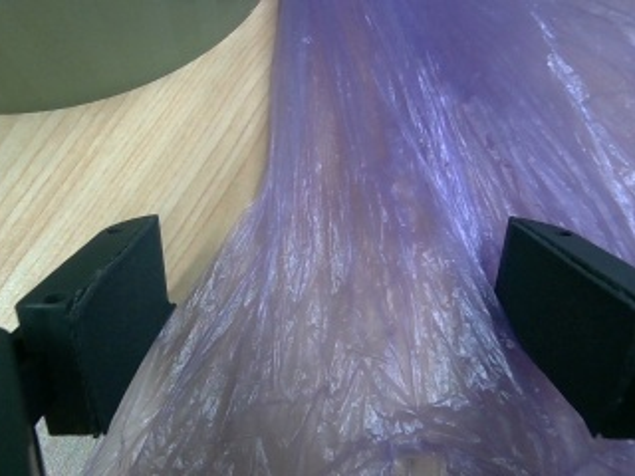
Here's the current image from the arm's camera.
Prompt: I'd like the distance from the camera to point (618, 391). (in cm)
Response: approx. 6.8 centimeters

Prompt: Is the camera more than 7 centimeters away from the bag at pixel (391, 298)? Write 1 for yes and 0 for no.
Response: 1

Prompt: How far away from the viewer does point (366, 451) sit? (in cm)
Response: approx. 9.1 centimeters

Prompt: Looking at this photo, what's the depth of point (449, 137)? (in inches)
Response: approx. 4.5 inches

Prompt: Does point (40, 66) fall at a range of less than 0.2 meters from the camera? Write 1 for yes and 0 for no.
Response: 1

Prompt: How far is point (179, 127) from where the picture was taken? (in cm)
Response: approx. 12.5 centimeters

